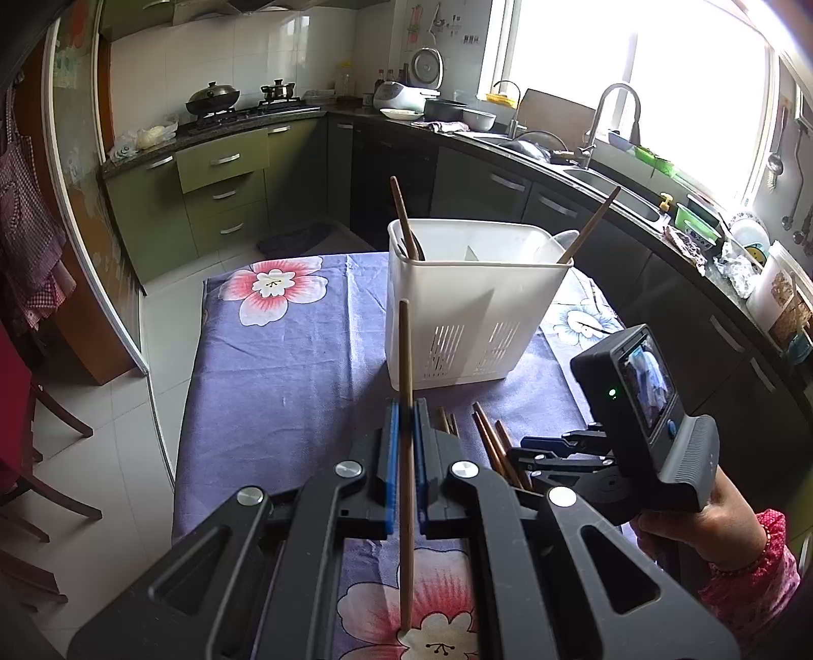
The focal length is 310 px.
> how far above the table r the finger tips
15.0 cm
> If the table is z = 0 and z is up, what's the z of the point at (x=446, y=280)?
14.4 cm
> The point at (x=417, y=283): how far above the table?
14.1 cm
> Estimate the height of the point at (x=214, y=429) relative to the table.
0.0 cm
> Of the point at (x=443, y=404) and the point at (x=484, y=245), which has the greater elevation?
the point at (x=484, y=245)
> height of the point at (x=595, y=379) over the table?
15.1 cm
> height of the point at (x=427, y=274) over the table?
15.0 cm
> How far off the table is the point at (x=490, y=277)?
14.6 cm
